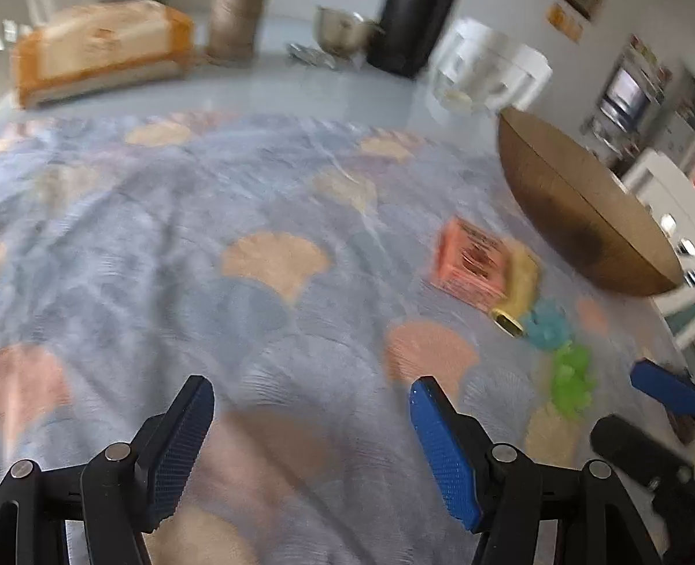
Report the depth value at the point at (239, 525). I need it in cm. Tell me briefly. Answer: Somewhere near 9.6 centimetres.
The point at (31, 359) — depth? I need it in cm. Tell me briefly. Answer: It's roughly 9.9 centimetres from the lens.
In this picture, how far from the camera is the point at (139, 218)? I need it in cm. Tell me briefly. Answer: Maybe 16.4 centimetres.
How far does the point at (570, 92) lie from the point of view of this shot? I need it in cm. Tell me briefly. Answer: It's roughly 116.2 centimetres from the lens.
